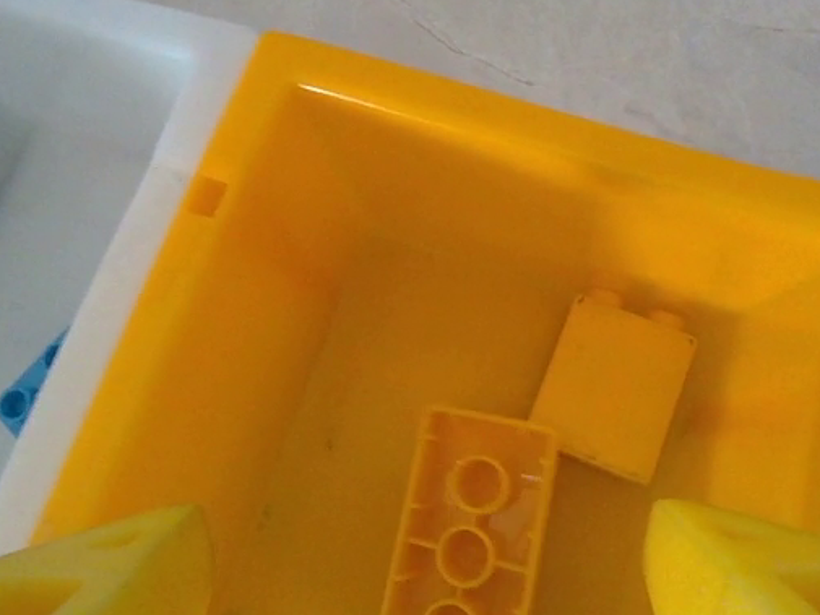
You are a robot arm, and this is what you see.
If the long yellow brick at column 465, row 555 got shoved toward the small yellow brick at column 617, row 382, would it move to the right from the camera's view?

Yes.

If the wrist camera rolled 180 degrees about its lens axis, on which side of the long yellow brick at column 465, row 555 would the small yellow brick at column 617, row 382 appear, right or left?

Left.

